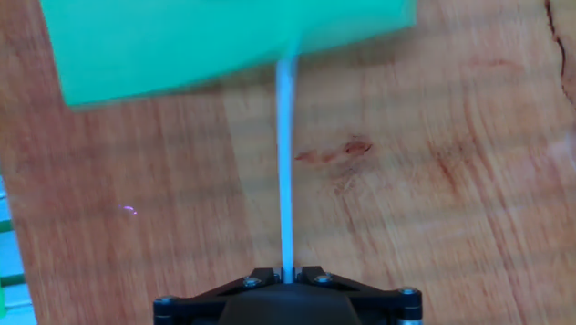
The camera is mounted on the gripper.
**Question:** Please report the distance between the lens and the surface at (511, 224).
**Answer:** Approx. 273 millimeters

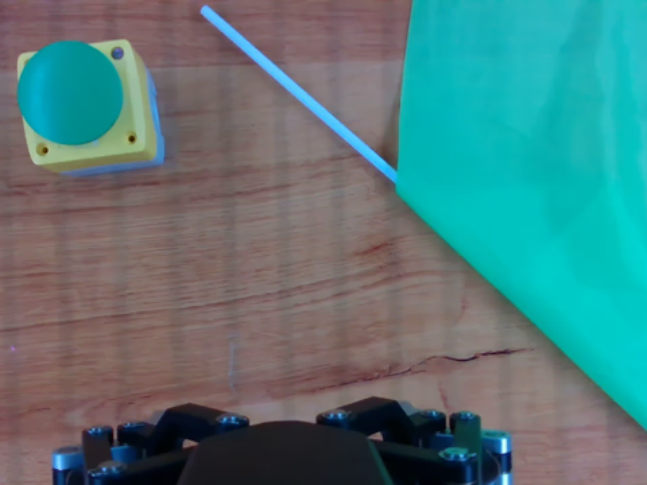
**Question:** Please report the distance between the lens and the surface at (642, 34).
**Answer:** Approx. 462 millimeters

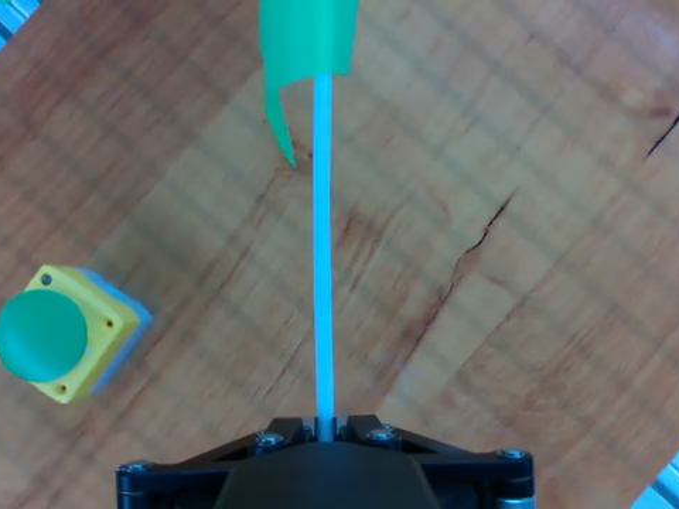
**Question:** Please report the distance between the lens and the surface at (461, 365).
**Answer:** Approx. 495 millimeters

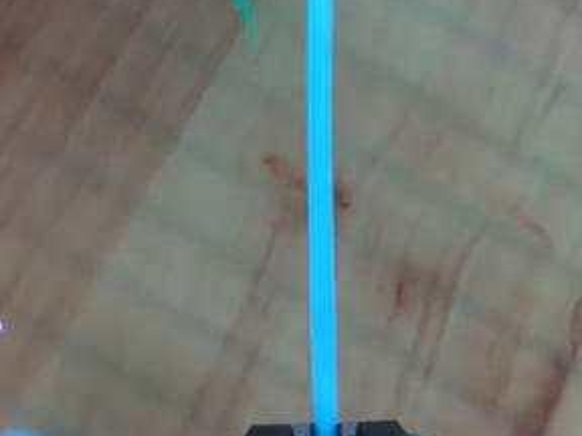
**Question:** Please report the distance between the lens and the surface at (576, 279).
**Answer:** Approx. 460 millimeters

